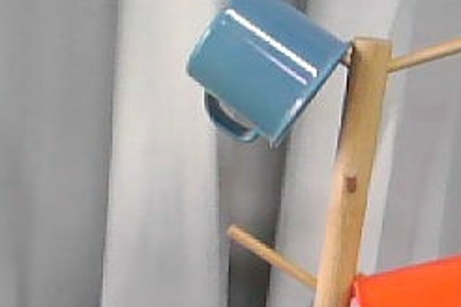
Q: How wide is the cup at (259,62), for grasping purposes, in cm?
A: Around 6.7 cm
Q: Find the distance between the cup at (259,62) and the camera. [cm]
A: Around 47.9 cm
